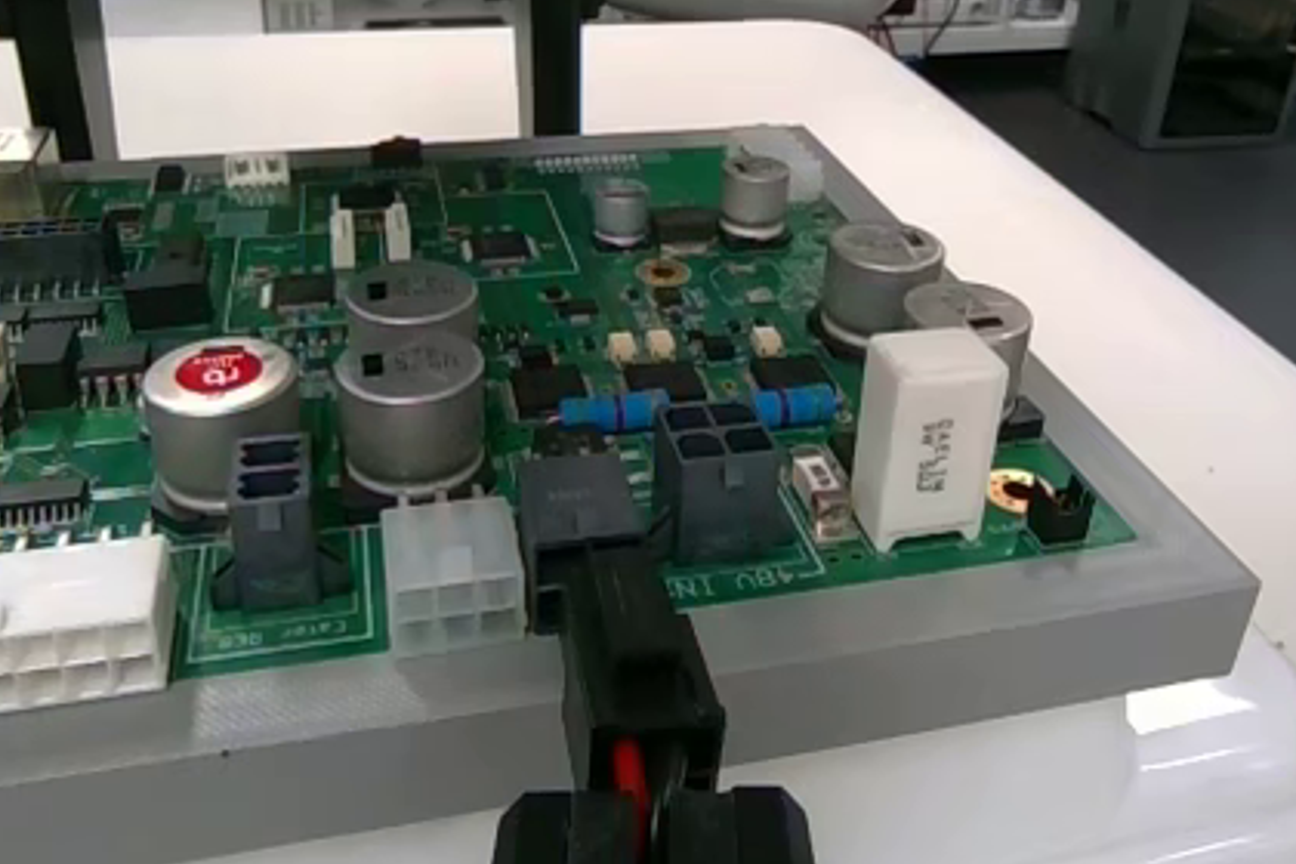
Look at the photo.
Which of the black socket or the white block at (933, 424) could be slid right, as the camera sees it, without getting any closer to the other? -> The white block.
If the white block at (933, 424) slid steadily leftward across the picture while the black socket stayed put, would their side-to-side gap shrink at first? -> Yes.
